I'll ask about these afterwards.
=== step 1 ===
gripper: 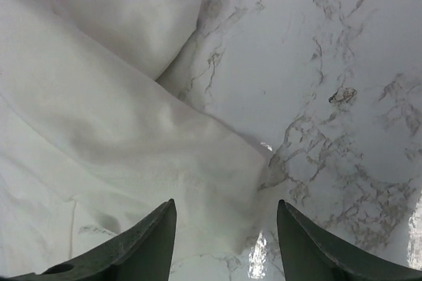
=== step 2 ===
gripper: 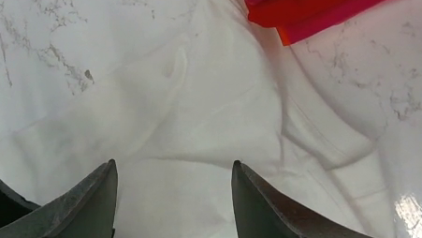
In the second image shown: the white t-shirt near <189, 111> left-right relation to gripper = Right
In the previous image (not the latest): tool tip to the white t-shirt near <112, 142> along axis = 0.040 metres
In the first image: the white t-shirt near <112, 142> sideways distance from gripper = Left: 0.062 metres
